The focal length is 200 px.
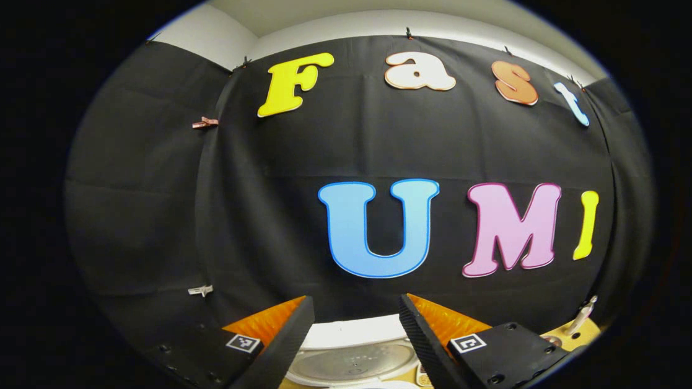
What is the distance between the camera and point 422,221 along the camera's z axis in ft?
1.561

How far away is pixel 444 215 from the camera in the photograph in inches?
18.24

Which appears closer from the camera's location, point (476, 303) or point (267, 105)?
point (476, 303)

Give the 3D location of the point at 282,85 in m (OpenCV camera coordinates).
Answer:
(-0.244, -0.470, 0.619)

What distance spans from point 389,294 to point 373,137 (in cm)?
49.6

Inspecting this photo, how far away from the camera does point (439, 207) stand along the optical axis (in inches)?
18.47

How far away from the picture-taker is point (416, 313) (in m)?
0.102

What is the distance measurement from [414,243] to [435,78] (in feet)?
1.928

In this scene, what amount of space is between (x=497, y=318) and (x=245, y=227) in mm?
903

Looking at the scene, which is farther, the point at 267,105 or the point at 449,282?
the point at 267,105

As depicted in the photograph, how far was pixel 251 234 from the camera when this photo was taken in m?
0.580

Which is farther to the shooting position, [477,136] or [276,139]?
[276,139]

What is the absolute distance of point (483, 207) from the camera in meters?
0.434

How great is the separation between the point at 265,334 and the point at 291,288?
0.542 metres

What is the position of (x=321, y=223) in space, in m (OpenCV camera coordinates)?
(-0.069, 0.090, 0.539)

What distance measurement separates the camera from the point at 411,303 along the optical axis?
12.0 cm

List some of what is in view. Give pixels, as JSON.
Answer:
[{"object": "raised lid", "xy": [354, 359]}]

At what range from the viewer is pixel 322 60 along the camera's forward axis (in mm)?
593
